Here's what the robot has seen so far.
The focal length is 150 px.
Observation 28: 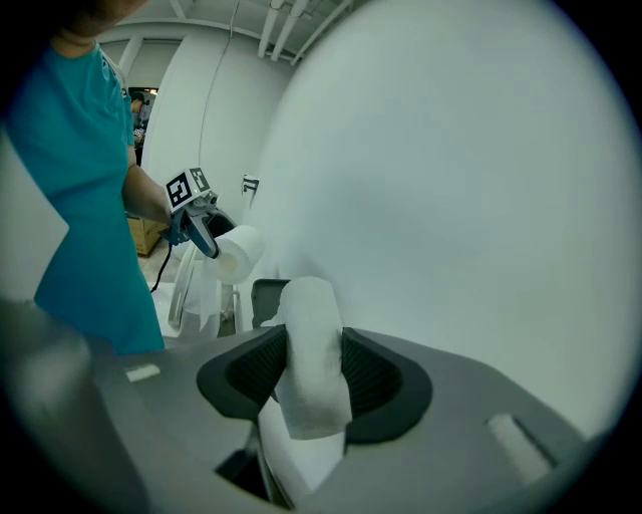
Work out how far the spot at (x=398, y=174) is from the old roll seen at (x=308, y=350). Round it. About 7 inches, straight-line.
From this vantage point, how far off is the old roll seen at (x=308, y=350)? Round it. Approximately 4 inches.
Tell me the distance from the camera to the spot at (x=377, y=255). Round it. It's 6 inches away.
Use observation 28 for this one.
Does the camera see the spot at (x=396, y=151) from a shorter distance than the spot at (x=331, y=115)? Yep.
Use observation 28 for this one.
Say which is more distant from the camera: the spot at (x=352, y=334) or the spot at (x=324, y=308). The spot at (x=324, y=308), I'd say.
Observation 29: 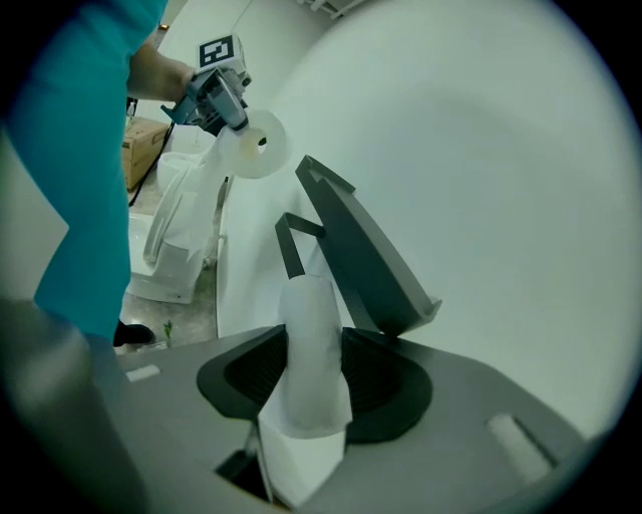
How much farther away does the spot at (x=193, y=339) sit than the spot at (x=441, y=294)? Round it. 21 inches more distance.
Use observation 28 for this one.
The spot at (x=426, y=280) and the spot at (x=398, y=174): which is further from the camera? The spot at (x=398, y=174) is the more distant one.
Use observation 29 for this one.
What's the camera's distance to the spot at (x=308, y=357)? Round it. Depth: 3 inches.
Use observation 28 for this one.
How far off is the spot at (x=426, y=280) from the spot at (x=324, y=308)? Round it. It's about 4 inches.
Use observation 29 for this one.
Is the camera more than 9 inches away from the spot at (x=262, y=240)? Yep.
